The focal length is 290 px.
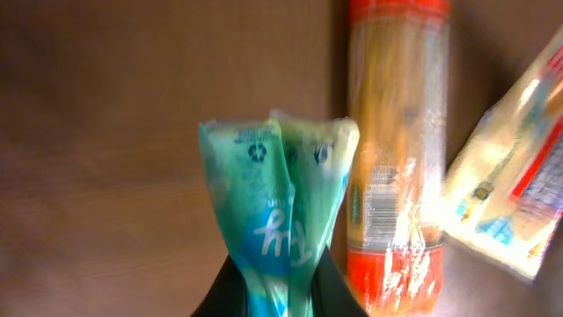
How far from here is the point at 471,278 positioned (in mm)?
313

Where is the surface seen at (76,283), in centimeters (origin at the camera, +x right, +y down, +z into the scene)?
(-15.1, 9.1, 20.6)

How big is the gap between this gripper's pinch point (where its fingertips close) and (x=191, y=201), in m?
0.15

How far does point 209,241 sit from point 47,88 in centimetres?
16.3

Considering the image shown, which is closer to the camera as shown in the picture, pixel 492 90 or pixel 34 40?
pixel 34 40

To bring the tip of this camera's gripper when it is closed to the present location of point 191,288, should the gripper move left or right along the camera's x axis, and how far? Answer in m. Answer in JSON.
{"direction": "left", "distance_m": 0.073}

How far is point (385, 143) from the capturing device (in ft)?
0.77

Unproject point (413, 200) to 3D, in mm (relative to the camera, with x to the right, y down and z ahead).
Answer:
(109, 34, 237)

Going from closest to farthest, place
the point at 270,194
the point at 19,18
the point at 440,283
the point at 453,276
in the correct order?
1. the point at 270,194
2. the point at 19,18
3. the point at 440,283
4. the point at 453,276

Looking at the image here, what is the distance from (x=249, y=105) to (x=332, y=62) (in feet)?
0.29

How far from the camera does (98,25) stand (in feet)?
0.69

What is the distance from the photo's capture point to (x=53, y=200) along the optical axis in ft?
0.66

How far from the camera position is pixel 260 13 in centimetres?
24.5

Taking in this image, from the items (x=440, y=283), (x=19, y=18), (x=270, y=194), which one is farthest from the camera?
(x=440, y=283)

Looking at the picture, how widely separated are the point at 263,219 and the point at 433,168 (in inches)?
8.60

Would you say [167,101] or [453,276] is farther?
[453,276]

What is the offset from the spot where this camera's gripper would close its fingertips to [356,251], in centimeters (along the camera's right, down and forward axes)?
(6.3, 4.4, 14.4)

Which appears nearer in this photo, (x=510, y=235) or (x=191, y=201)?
(x=191, y=201)

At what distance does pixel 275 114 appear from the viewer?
24.8 centimetres

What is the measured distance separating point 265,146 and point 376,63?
198 millimetres

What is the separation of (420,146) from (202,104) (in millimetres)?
184

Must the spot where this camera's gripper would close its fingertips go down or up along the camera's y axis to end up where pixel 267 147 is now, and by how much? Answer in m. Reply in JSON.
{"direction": "up", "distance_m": 0.037}

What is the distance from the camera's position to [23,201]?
197 millimetres

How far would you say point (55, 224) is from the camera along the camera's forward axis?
0.20 metres

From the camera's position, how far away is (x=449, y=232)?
0.916 ft

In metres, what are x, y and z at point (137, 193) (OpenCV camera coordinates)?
(-0.111, 0.026, 0.217)

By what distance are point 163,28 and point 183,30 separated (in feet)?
0.05
